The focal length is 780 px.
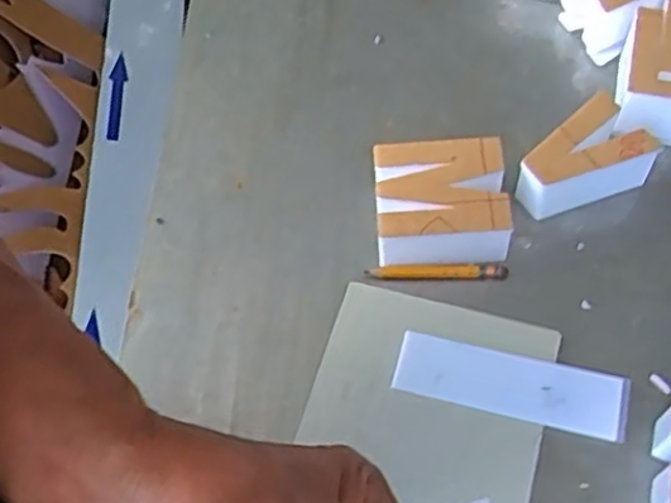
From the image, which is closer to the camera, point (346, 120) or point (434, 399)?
point (434, 399)

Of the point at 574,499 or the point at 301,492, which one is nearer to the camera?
the point at 301,492

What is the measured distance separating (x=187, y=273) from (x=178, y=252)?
0.72 inches

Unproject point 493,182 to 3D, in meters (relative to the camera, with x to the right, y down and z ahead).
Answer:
(0.101, -0.044, 0.496)

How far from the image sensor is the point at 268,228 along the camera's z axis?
0.54m

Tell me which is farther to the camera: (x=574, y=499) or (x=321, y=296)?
(x=321, y=296)

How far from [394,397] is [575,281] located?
141 millimetres

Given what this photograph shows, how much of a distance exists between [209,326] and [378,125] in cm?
19.3

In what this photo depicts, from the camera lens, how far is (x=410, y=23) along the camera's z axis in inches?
24.50

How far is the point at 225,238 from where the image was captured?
21.21 inches

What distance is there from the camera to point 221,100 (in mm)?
597

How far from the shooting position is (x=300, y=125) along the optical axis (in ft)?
1.91

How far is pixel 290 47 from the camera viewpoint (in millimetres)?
621

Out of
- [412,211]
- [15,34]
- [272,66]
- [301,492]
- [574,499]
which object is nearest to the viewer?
[301,492]

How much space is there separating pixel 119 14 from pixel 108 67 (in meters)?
0.27

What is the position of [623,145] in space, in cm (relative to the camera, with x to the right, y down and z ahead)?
(18.5, -6.8, 49.2)

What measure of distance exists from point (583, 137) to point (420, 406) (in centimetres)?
20.4

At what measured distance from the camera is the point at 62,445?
255 mm

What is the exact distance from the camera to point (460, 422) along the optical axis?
1.501 ft

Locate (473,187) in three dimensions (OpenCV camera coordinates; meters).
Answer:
(0.088, -0.041, 0.492)

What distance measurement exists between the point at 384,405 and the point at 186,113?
270mm

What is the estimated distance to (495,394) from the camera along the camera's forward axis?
45.9 cm

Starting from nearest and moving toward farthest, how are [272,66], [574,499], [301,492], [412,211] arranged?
1. [301,492]
2. [574,499]
3. [412,211]
4. [272,66]
